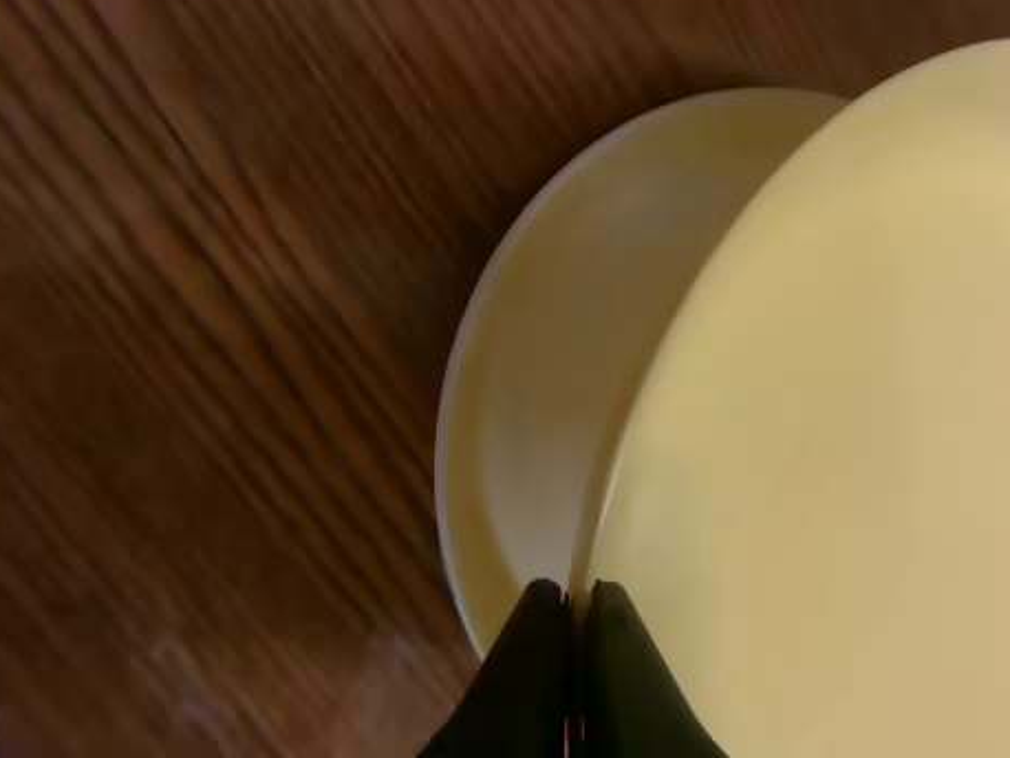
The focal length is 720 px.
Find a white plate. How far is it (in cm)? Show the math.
Location: (536, 373)
Endpoints: (445, 564), (717, 92)
Size in pixels = √((717 - 445)² + (564 - 92)²) = 545 px
Actual size ≈ 13.2 cm
Distance = focal length × actual size / size in pixels = 720 × 13.2 / 545 = 17.4 cm
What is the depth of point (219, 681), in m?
0.16
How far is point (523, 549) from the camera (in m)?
0.17
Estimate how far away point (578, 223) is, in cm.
17.1
